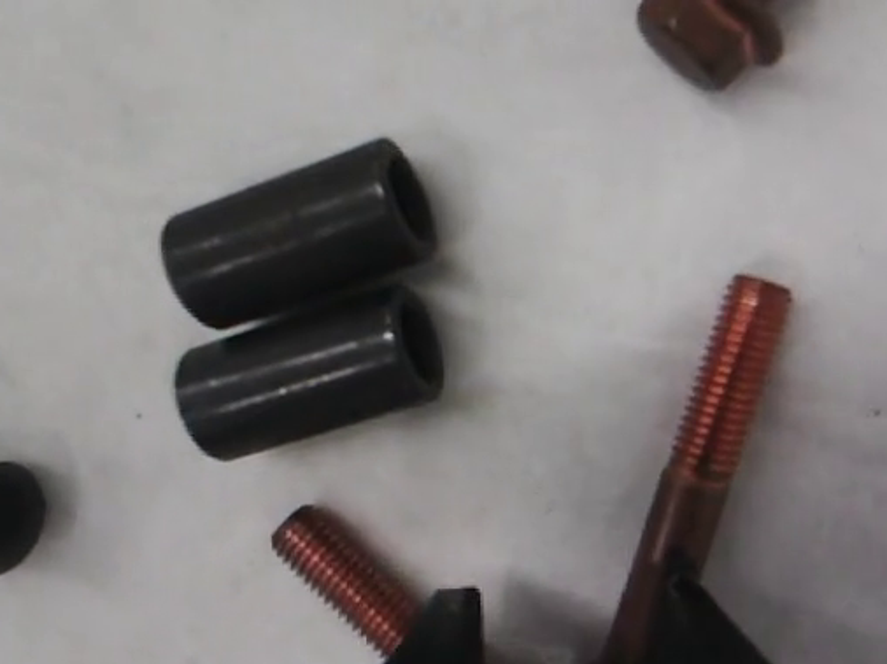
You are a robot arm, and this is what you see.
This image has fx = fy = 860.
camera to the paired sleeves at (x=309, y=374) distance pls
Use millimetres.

Maybe 118 millimetres.

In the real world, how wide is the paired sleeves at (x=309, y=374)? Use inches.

It measures about 0.7 inches.

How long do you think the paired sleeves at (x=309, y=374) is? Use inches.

Probably 1.5 inches.

